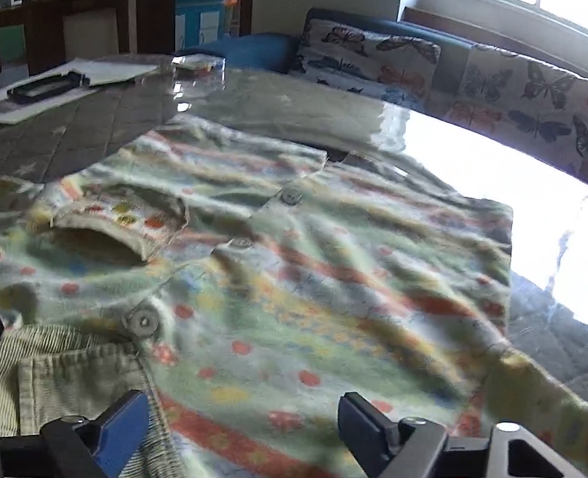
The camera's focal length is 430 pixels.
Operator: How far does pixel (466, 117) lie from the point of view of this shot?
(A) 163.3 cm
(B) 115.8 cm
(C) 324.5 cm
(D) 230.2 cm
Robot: (A) 163.3 cm
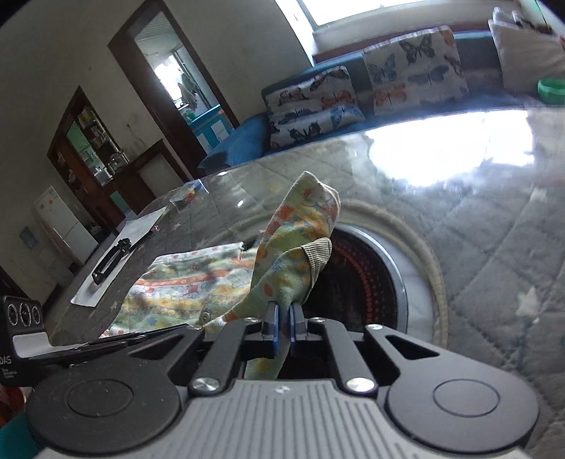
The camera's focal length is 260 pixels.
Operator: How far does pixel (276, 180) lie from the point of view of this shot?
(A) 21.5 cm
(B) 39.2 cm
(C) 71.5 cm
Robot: (B) 39.2 cm
